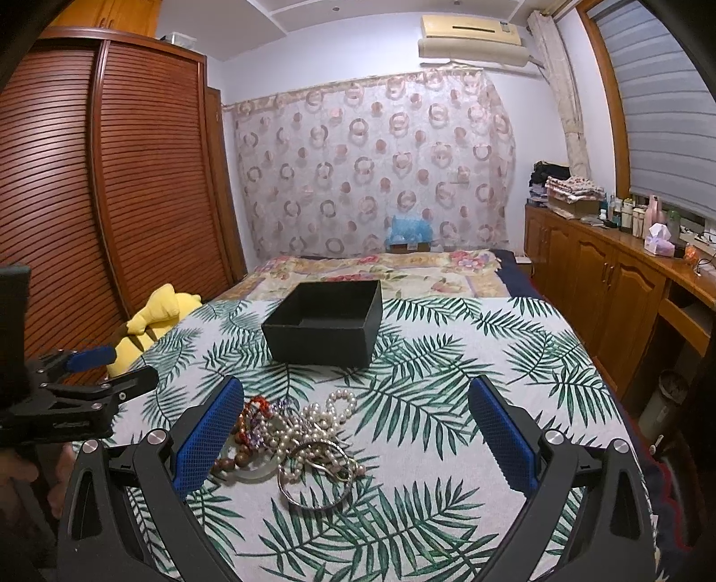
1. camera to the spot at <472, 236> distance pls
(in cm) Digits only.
205.7
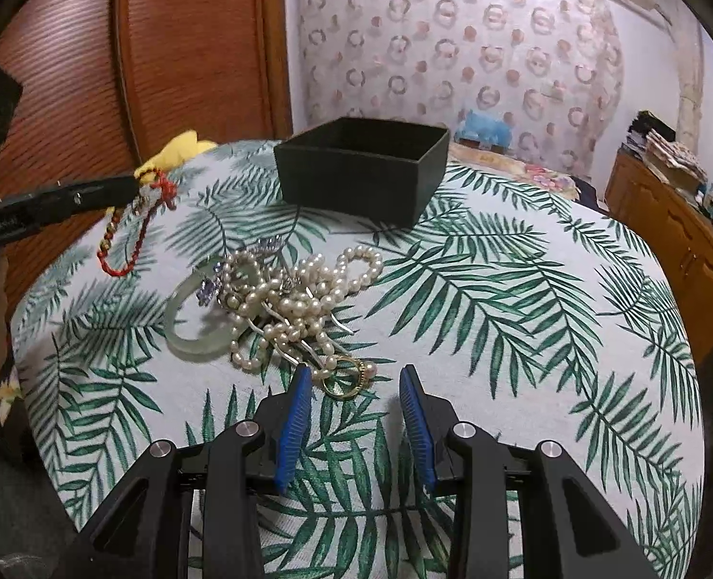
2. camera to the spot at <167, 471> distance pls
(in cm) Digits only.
5.3
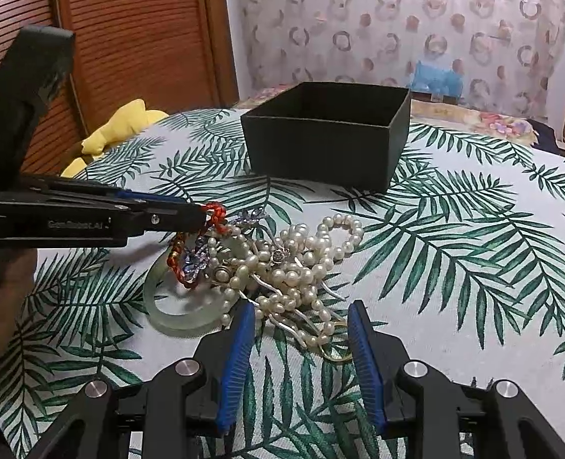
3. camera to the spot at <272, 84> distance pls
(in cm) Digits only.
227.5
